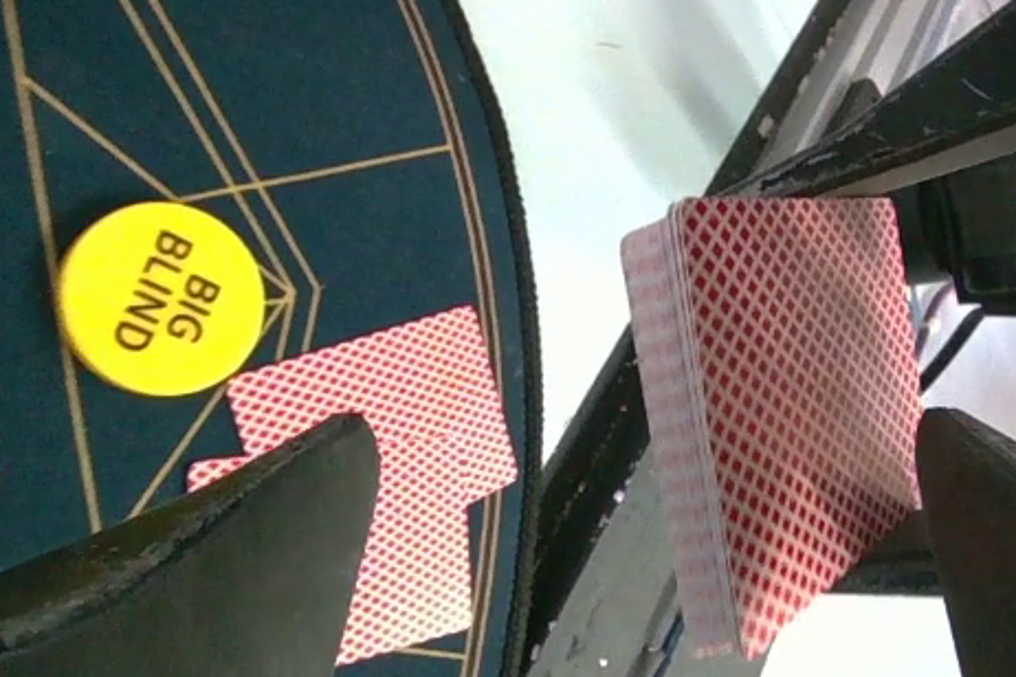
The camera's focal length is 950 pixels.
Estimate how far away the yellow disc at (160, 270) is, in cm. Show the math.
Actual size ~ 4.9 cm
Edge pixels: (160, 203), (160, 394)
Size in the image = 394 - 203 = 191 px
Distance = focal length * actual size / size in the image = 950 * 4.9 / 191 = 24.4 cm
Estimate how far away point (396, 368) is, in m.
0.296
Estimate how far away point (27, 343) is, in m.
0.223
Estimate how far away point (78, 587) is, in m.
0.079
